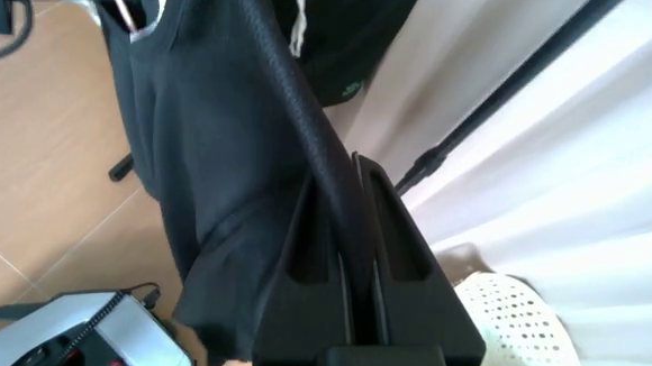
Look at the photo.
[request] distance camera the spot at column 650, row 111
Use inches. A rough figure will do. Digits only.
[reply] 20
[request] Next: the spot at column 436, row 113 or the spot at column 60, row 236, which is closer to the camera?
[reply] spot at column 436, row 113
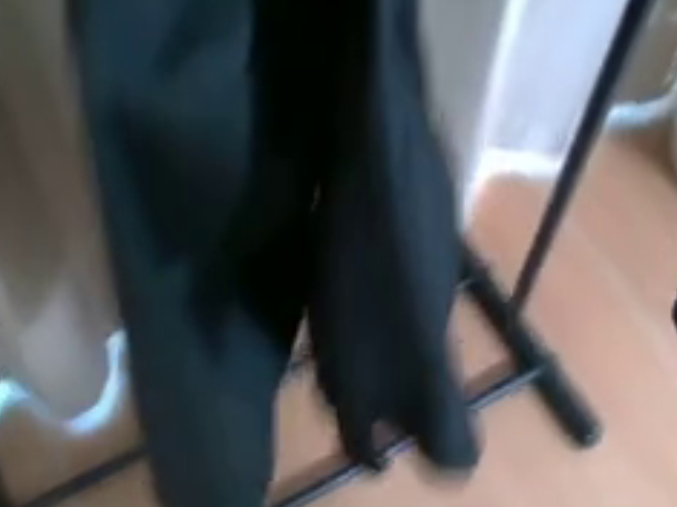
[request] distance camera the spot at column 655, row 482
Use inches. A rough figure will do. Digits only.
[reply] 50
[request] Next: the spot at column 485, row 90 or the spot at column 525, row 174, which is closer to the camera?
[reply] spot at column 485, row 90
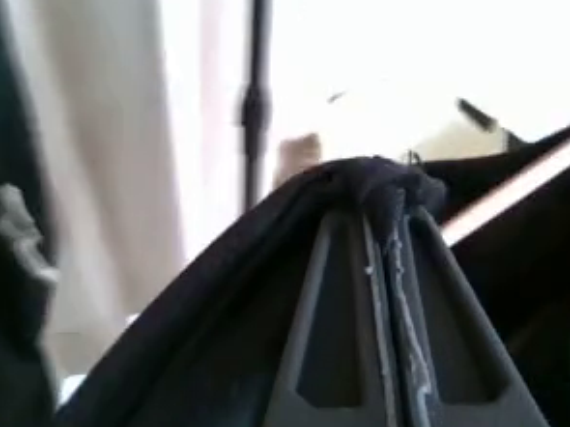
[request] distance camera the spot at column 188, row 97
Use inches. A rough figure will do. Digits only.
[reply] 37
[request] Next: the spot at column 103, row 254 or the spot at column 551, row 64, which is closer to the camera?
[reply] spot at column 103, row 254
